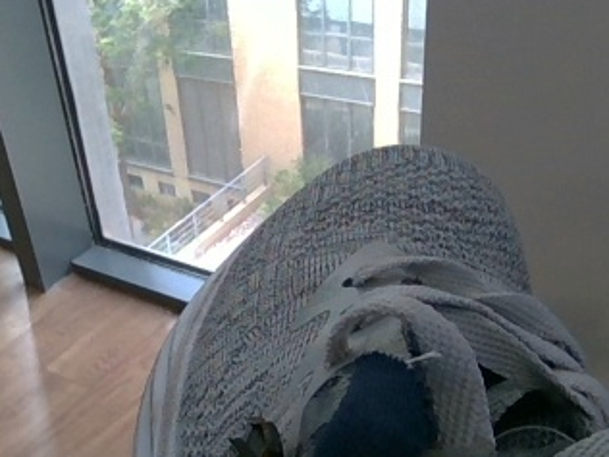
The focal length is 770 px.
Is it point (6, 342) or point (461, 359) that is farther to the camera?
point (6, 342)

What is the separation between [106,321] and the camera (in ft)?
4.627

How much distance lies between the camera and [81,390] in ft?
4.060

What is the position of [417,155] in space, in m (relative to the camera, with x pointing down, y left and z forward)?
(-0.015, -0.024, 0.169)

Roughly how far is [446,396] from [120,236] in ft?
5.069

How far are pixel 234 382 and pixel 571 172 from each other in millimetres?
497

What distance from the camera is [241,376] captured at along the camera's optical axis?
12.1 cm

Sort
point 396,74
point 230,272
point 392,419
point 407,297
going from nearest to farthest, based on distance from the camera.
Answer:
point 392,419, point 407,297, point 230,272, point 396,74

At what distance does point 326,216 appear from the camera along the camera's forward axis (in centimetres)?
15.3

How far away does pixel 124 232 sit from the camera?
1570 mm

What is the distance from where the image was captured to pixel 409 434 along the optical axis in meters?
0.068

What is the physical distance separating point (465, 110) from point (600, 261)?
0.148 metres

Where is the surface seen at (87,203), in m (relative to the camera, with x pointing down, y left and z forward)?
(-0.051, 0.442, 1.535)

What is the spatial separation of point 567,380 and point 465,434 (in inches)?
0.98

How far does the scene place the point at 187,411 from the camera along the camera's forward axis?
0.124 m

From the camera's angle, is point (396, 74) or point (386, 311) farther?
point (396, 74)

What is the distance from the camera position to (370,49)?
42.63 inches

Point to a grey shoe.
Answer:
[332,286]
